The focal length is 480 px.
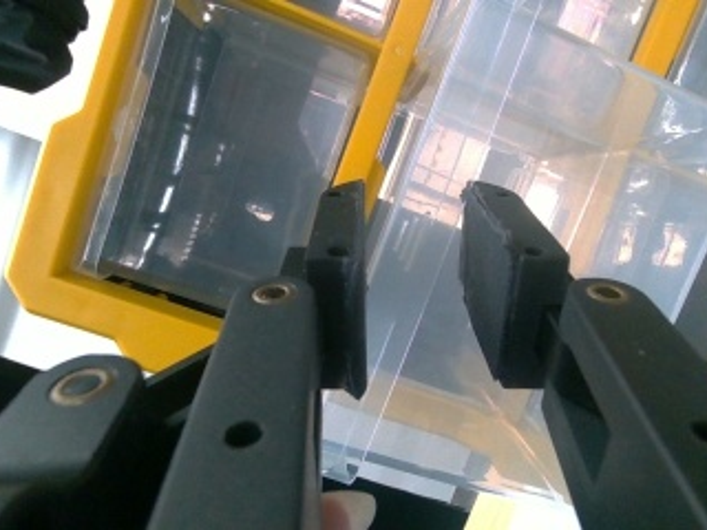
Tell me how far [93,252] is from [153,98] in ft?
0.20

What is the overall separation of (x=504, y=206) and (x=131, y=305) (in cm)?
13.7

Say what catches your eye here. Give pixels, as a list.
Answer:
- drawer [610,191]

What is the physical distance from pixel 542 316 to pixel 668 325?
0.02 meters

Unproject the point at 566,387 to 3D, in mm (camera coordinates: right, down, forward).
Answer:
(36, 21, 80)

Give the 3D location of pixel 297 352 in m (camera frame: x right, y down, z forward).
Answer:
(-0.008, 0.012, 0.067)

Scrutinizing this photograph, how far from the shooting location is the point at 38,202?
17.1 cm

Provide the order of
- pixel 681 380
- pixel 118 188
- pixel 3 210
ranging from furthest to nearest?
pixel 3 210
pixel 118 188
pixel 681 380

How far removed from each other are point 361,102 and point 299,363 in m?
0.14

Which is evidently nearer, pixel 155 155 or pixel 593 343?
pixel 593 343

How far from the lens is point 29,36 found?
4.303 feet

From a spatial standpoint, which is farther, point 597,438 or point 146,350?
point 146,350

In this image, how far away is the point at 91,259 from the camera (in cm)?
18.0

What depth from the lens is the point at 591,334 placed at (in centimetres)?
6.9

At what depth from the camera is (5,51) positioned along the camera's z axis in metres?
1.37

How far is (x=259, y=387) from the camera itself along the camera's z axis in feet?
0.20

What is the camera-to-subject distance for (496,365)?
0.09 meters

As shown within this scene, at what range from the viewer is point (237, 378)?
0.06 meters
